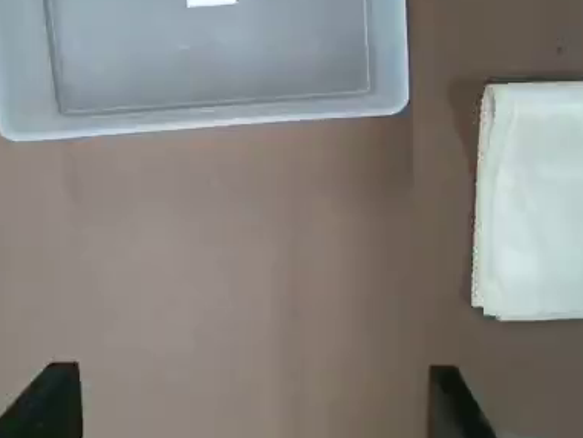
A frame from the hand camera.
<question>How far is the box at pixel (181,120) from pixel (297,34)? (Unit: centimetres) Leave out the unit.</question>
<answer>15.0</answer>
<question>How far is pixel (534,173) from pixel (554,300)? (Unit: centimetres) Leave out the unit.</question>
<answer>13.0</answer>
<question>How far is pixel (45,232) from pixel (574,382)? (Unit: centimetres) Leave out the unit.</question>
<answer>55.3</answer>
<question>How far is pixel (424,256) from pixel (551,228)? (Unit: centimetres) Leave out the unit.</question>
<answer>12.5</answer>
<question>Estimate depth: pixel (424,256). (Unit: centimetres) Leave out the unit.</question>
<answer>58.8</answer>
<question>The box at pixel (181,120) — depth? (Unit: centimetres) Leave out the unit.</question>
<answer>47.3</answer>
